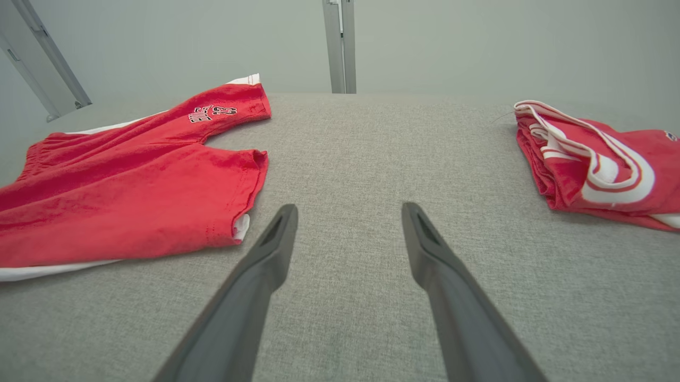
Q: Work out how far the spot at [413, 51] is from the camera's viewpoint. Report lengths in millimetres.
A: Approx. 665 millimetres
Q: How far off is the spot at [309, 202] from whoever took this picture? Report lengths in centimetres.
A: Approx. 22.9 centimetres
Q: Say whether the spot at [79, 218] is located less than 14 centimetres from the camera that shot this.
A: No
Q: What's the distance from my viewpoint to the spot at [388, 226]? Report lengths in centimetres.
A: Approx. 20.4 centimetres
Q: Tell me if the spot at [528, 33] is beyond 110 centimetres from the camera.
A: No
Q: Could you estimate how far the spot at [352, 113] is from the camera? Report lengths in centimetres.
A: Approx. 35.7 centimetres
